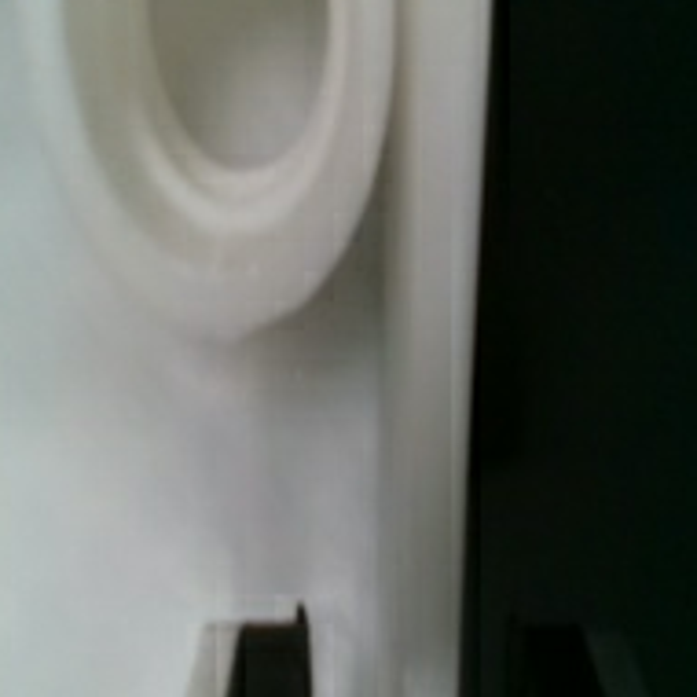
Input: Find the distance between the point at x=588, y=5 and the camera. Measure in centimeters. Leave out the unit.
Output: 10.2
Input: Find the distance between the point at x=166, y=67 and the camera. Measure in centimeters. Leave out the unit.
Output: 10.2
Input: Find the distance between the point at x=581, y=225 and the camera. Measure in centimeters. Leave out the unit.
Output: 10.9
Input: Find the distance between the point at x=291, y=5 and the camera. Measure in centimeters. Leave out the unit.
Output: 10.1
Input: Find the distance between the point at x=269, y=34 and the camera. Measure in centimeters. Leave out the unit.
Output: 10.2
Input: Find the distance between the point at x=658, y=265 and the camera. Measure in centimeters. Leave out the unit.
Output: 11.2
